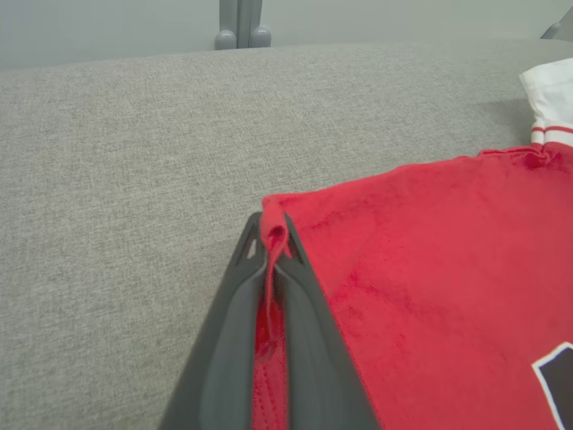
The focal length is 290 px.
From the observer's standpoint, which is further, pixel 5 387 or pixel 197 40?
pixel 197 40

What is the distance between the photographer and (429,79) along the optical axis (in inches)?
10.52

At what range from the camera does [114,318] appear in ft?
0.40

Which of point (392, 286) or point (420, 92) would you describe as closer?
point (392, 286)

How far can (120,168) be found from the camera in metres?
0.16

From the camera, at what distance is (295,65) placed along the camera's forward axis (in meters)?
0.25

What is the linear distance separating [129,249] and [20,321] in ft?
0.17

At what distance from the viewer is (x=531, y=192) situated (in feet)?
0.68

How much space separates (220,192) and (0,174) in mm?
124

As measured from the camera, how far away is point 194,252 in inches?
5.57

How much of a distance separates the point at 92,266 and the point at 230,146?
0.335 ft

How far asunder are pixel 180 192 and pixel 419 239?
0.446 feet

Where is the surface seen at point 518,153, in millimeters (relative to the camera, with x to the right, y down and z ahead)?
(171, -46, 222)

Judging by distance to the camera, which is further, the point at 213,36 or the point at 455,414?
the point at 213,36

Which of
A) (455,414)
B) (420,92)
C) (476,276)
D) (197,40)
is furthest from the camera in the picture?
(197,40)

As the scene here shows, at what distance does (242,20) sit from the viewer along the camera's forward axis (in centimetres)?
49.6

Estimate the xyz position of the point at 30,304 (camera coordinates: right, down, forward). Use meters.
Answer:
(-0.111, 0.040, 0.116)

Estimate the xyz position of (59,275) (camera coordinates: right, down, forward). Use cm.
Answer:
(-10.4, 2.8, 12.4)

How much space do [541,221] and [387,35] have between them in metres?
0.60

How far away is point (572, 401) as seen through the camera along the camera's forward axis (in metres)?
0.14

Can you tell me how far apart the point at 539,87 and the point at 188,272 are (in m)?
0.28

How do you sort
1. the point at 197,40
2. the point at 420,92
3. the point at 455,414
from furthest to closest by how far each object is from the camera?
1. the point at 197,40
2. the point at 420,92
3. the point at 455,414

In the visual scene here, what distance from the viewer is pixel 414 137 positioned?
0.704 ft
